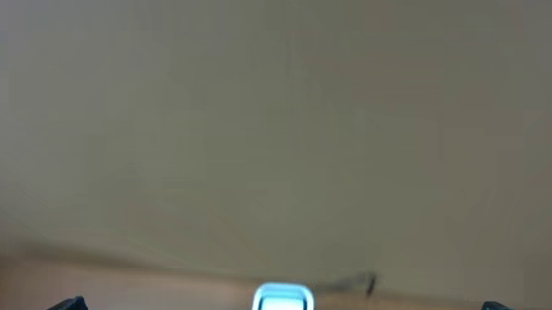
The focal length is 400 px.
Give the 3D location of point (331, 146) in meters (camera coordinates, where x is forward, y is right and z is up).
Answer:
(0.482, 0.066, 0.010)

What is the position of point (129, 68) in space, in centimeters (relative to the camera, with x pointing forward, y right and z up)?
(48.8, -17.6, 10.4)

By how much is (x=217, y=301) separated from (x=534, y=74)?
0.57 m

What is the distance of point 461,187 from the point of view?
471mm

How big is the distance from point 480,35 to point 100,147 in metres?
0.50

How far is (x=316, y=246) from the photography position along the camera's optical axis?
60.5 centimetres

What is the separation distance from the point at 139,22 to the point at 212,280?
47.4 centimetres

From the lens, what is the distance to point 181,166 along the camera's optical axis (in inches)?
22.47

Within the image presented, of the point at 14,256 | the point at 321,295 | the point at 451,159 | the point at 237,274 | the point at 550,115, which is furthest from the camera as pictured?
the point at 14,256

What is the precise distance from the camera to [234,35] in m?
0.43

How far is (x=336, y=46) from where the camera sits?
0.41m

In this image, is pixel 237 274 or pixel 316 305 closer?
pixel 316 305

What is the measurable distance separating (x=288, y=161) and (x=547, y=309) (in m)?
0.44

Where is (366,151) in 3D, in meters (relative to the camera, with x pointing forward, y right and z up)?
(0.474, 0.108, 0.004)

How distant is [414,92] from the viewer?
1.354ft

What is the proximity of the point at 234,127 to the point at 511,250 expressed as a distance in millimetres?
392

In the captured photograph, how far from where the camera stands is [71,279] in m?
0.80

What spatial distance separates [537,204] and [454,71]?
20.4cm

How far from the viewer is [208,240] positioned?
66.5cm

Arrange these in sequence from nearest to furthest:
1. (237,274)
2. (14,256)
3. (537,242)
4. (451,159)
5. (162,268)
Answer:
(451,159), (537,242), (237,274), (162,268), (14,256)

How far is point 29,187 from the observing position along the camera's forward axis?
2.292 ft

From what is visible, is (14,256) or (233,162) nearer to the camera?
(233,162)

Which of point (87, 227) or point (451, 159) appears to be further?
point (87, 227)
